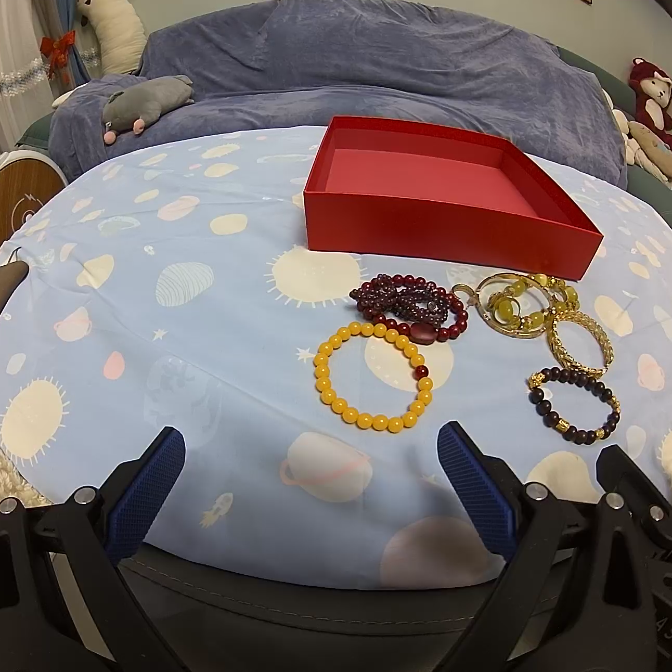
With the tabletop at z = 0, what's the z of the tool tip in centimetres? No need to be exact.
The tips are 2 cm up.
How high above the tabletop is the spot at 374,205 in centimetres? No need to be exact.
It's 4 cm up.
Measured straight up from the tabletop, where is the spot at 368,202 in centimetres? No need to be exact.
It's 4 cm up.
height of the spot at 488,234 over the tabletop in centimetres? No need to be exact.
It's 3 cm up.
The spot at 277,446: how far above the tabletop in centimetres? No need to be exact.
It's 0 cm up.
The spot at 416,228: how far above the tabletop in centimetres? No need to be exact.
Its height is 3 cm.
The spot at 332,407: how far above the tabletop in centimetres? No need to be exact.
It's 0 cm up.
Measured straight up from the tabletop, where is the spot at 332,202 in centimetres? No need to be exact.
It's 4 cm up.
